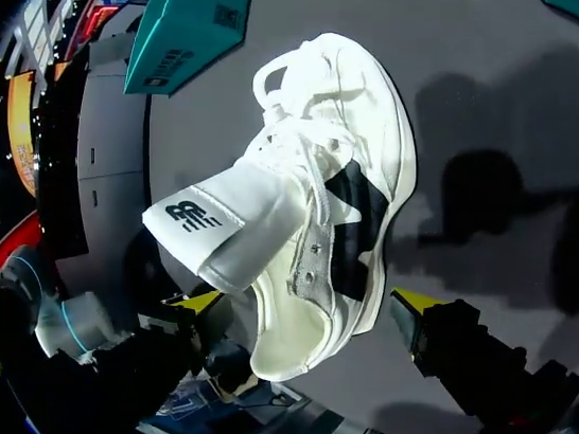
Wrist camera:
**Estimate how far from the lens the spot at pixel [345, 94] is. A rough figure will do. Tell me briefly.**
The spot at pixel [345, 94] sits about 0.13 metres away.

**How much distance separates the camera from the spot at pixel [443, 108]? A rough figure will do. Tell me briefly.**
Estimated at 0.13 metres.

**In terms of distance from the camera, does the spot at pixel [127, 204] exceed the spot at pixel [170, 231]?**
Yes

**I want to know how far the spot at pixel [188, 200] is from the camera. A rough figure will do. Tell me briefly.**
The depth is 0.09 metres.

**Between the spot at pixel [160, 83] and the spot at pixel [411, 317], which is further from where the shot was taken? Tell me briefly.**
The farther one is the spot at pixel [160, 83].

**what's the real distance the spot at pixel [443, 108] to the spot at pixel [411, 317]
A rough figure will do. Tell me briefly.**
About 0.15 metres apart.

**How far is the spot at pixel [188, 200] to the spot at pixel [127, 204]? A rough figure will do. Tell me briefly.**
Just about 2.53 metres.

